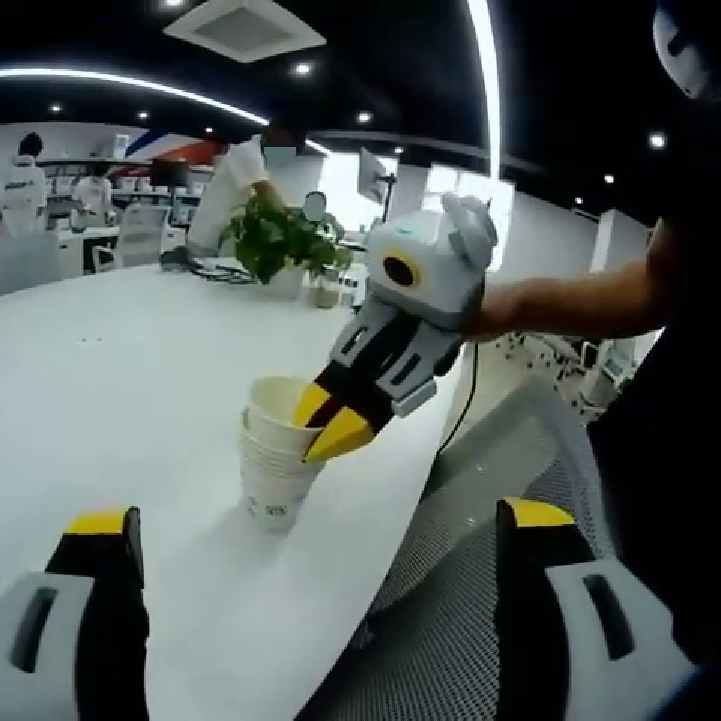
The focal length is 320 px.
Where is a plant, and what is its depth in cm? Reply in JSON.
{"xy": [271, 236], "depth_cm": 80.2}
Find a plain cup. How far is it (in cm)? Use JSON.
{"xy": [274, 397], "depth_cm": 25.1}
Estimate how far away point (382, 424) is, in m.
0.203
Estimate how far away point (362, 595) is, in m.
0.209
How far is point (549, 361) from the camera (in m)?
3.582
